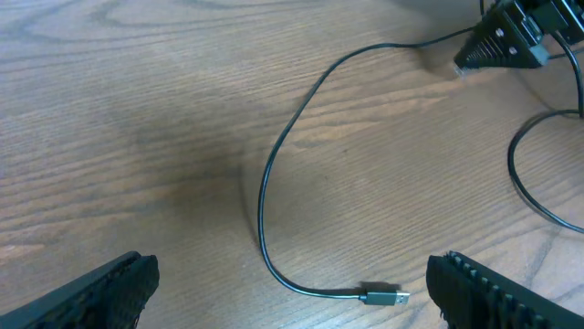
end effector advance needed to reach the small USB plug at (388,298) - 114mm
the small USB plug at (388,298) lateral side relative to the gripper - right
